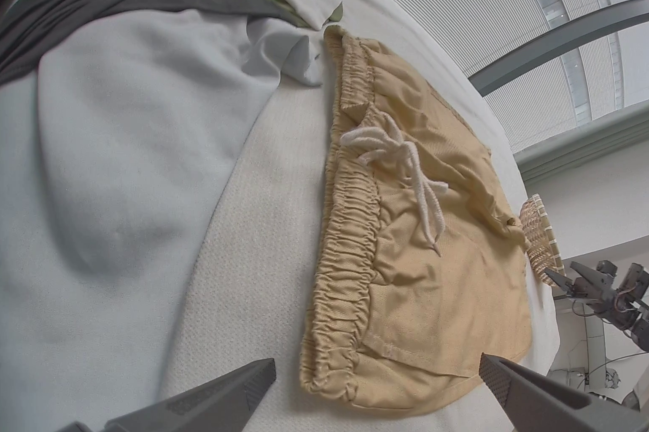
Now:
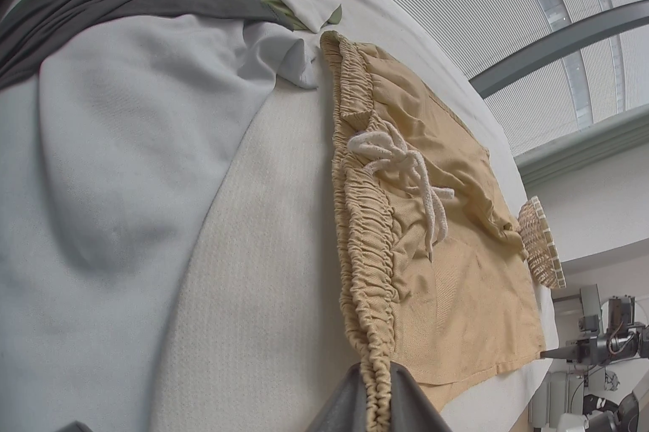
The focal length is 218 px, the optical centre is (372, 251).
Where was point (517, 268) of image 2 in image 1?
[518, 261]
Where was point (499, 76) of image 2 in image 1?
[498, 73]
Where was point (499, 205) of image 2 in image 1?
[502, 201]
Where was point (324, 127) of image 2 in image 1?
[327, 123]
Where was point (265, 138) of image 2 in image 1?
[271, 135]
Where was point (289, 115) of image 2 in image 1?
[294, 112]
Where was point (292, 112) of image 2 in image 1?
[296, 109]
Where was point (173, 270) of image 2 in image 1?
[179, 273]
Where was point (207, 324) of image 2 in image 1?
[215, 328]
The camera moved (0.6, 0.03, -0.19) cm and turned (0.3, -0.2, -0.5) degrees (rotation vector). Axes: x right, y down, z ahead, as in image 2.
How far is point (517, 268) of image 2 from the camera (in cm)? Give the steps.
Same point in image 1: (518, 261)
Lens distortion: too large to triangulate
Depth by eye ≈ 36.5 cm
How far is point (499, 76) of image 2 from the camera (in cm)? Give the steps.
Same point in image 1: (498, 73)
Lens distortion: too large to triangulate
Depth by eye ≈ 97.4 cm
